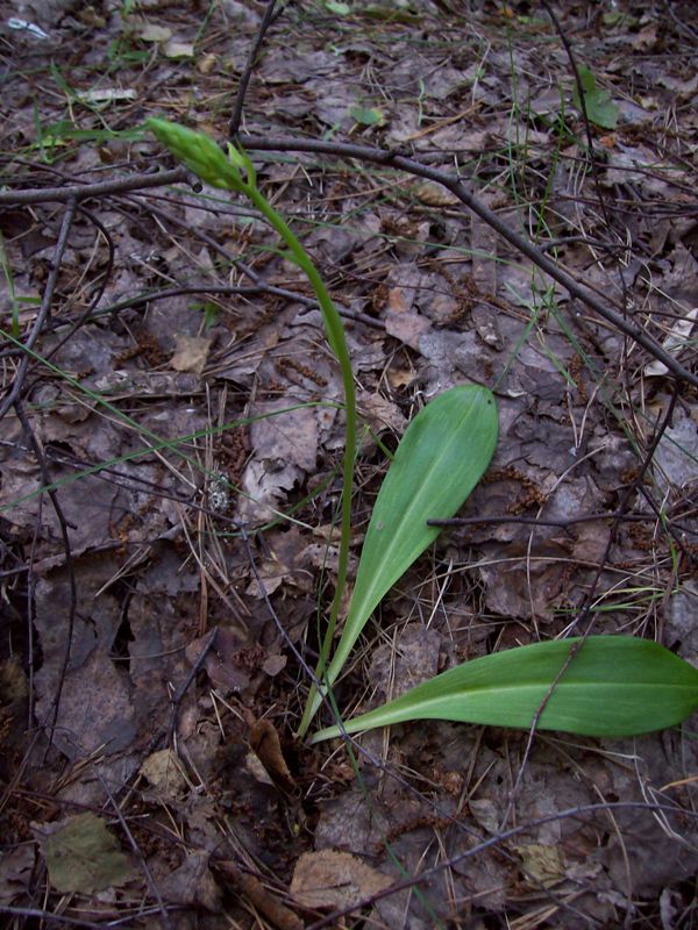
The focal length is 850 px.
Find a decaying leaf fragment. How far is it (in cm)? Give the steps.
Pixel: (334, 880)
Edges: (292, 880), (391, 880)
Size in the image = 391 - 292 = 99 px
True size ≈ 3.5 cm
Depth = focal length × true size / size in the image = 850 × 3.5 / 99 = 30.1 cm
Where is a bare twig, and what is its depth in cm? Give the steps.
Pixel: (589, 599)
Edges: (501, 822), (676, 386)
Size in the image = √((676 - 501)² + (822 - 386)²) = 470 px
True size ≈ 19.0 cm
Depth = focal length × true size / size in the image = 850 × 19.0 / 470 = 34.4 cm
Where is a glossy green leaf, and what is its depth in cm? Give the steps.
Pixel: (418, 500)
Edges: (303, 730), (477, 388)
Size in the image = √((477 - 303)² + (730 - 388)²) = 384 px
True size ≈ 16.5 cm
Depth = focal length × true size / size in the image = 850 × 16.5 / 384 = 36.5 cm
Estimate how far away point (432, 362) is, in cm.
41.7
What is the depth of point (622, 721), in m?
0.299
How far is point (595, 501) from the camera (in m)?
0.370
